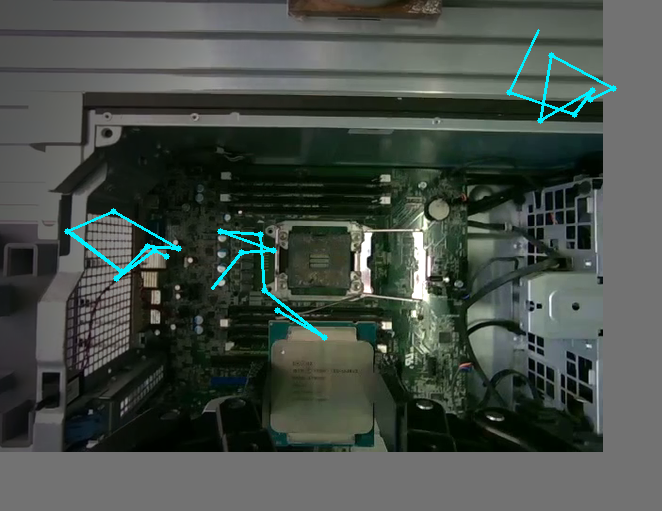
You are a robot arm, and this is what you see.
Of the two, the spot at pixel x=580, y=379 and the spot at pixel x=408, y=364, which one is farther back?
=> the spot at pixel x=408, y=364
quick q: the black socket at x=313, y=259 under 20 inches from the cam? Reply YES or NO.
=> YES
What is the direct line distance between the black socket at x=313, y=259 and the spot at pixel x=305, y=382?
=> 8.1 inches
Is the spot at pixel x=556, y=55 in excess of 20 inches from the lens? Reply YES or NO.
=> NO
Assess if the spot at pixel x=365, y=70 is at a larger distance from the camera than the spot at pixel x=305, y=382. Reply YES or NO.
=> YES
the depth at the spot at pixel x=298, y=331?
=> 6.2 inches
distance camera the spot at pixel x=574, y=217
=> 11.9 inches
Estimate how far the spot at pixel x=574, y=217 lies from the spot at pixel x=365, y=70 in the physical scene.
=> 9.3 inches
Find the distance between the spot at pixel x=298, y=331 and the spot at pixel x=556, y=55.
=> 16.1 inches
